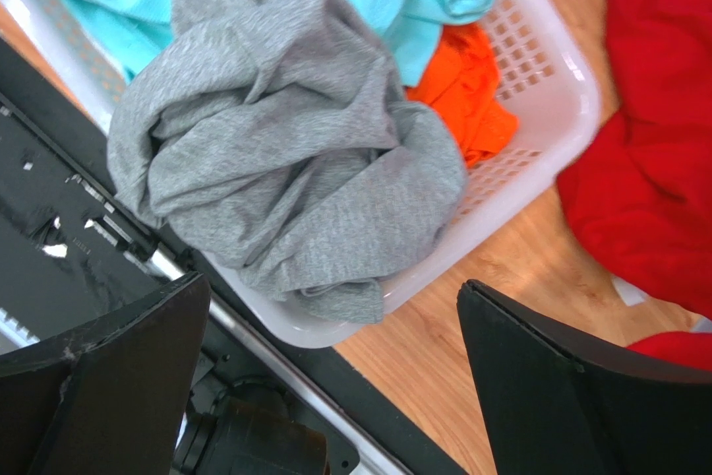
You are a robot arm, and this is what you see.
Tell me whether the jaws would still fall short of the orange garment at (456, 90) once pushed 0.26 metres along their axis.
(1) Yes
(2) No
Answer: (2) No
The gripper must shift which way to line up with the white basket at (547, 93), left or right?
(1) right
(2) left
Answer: (1) right
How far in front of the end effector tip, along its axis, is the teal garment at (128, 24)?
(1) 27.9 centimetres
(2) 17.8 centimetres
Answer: (2) 17.8 centimetres
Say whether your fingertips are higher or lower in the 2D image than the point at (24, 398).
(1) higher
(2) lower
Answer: (1) higher
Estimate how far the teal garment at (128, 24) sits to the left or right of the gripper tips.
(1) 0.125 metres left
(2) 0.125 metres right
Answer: (1) 0.125 metres left
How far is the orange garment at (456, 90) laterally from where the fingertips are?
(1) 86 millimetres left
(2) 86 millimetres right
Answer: (2) 86 millimetres right
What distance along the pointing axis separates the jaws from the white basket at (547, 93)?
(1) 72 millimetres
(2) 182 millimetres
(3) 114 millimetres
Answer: (2) 182 millimetres
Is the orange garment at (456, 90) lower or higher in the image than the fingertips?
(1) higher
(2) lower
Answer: (1) higher
